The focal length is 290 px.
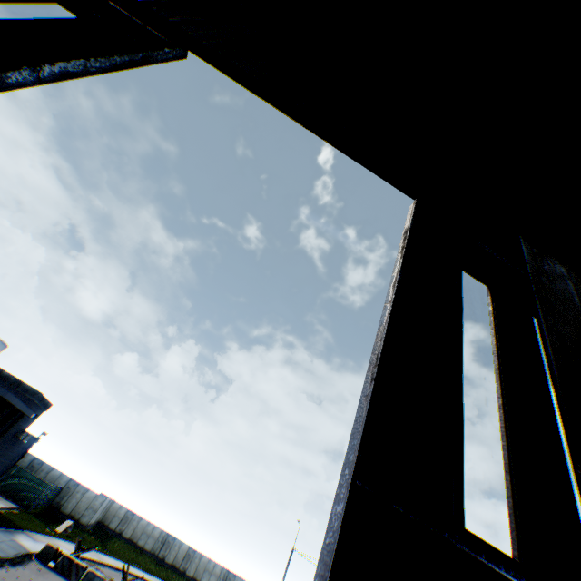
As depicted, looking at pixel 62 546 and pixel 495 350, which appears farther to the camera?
pixel 62 546

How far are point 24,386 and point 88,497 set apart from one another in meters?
22.1

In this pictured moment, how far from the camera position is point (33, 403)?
72.2ft

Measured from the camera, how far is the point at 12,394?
693 inches

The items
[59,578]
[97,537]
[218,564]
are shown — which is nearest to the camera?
[59,578]

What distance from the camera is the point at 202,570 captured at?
43.9m

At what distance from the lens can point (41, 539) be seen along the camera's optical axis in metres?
21.9

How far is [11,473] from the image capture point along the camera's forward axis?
29.0 metres

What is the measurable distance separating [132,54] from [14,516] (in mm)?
35426

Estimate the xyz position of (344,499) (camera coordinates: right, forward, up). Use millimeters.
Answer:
(442, 2377, -1712)

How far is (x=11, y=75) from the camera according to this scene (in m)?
3.61

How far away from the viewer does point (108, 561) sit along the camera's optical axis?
27.1 m

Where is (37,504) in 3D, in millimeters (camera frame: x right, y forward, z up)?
(-25606, 29422, -21653)

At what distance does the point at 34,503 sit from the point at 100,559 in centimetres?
906

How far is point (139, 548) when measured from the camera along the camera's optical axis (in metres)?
41.6

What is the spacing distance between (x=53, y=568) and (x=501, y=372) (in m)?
28.6

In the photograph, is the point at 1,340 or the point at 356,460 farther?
the point at 1,340

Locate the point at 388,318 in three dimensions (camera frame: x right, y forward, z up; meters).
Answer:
(1.27, 3.74, -0.36)

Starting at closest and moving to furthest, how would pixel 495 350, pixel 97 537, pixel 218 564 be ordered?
pixel 495 350, pixel 97 537, pixel 218 564

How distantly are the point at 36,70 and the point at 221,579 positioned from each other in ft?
204

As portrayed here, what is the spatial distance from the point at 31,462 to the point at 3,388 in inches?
1041

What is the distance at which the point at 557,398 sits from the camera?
10.7 ft

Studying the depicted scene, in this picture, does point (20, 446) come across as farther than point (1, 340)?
No
